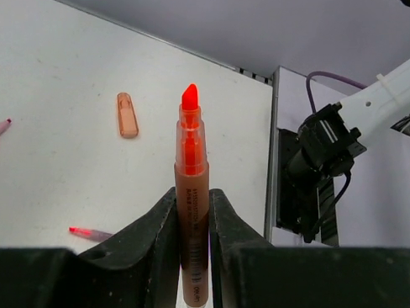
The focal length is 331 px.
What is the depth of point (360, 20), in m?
0.63
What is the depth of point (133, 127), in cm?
49.4
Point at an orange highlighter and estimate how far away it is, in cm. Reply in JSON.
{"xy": [190, 168], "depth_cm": 10.1}
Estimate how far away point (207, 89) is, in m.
0.62
